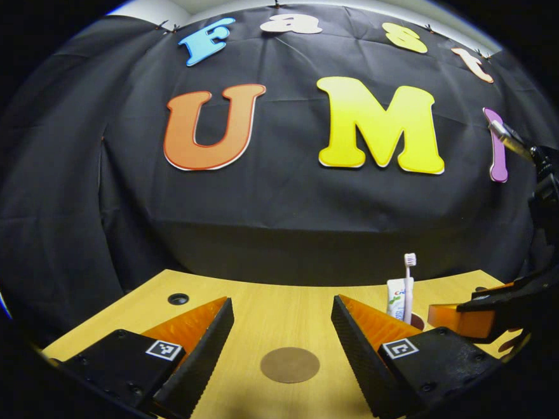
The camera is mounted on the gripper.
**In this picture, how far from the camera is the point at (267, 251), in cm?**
50.7 cm

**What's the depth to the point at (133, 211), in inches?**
19.9 in

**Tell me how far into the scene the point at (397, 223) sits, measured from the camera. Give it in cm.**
46.1 cm

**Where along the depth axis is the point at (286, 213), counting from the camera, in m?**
0.495 m

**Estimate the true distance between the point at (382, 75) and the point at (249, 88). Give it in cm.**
40.4 cm

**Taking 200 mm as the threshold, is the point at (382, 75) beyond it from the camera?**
yes

